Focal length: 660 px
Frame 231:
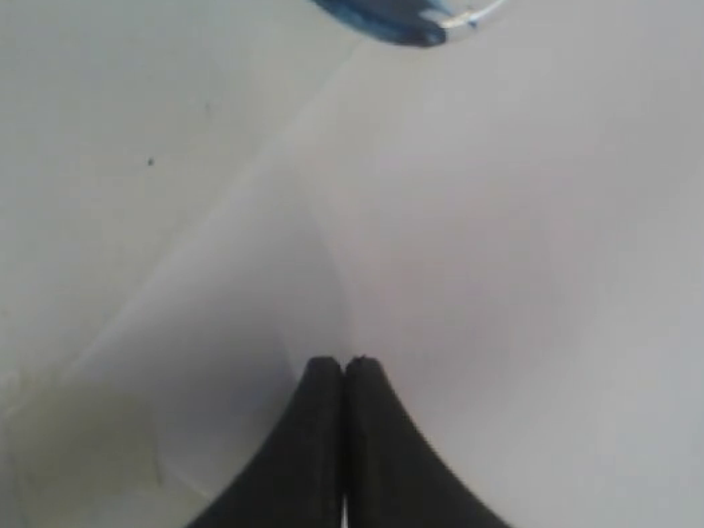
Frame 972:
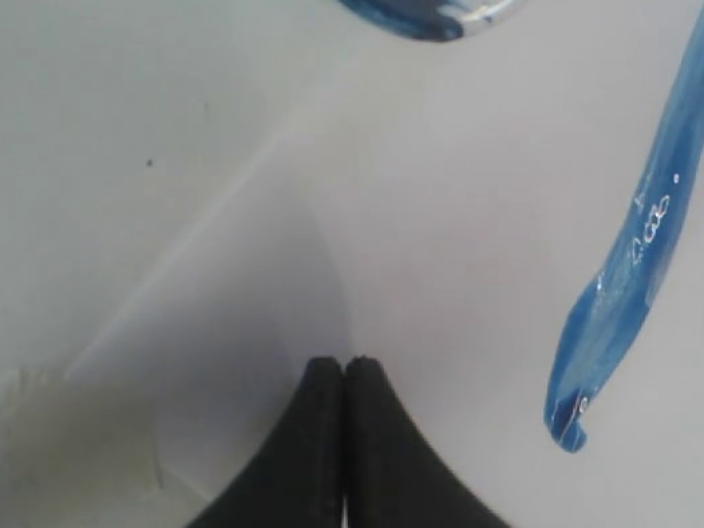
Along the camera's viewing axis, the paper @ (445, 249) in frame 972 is 13.6 centimetres out.
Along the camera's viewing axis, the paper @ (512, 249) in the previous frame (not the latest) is 15.0 centimetres out.
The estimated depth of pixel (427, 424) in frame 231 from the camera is 13.7 centimetres.
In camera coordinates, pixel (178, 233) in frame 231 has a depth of 10.2 centimetres.
